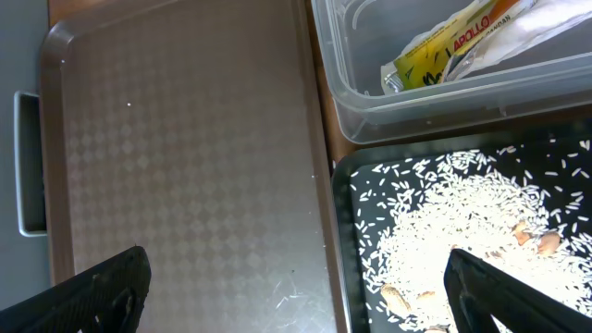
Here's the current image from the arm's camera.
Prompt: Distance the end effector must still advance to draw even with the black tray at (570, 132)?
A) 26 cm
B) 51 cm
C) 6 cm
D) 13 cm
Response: D) 13 cm

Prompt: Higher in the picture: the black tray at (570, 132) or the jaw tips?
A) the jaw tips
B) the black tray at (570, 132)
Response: B) the black tray at (570, 132)

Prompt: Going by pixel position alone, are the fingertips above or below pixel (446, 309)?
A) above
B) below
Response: A) above

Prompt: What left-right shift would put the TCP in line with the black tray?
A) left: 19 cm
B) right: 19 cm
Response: B) right: 19 cm

